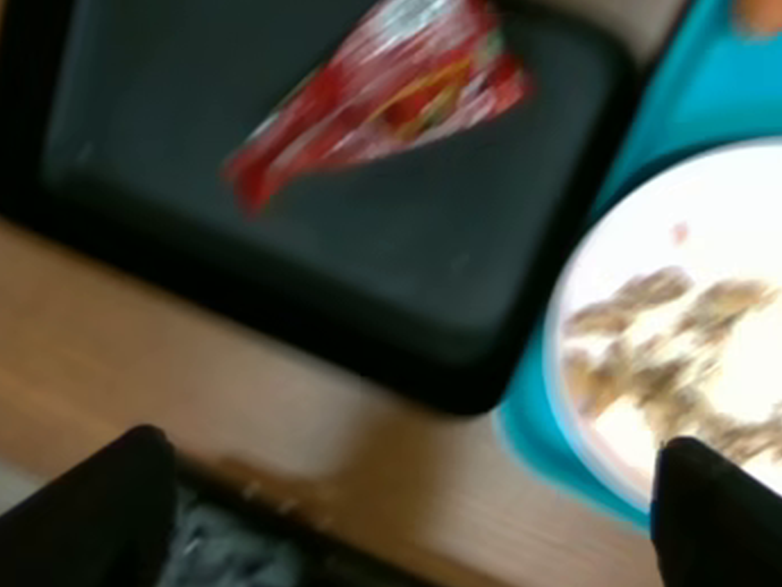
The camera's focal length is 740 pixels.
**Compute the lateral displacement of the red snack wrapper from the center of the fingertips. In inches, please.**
0.1 right

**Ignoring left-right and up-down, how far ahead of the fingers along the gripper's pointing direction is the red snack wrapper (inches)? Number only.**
9.1

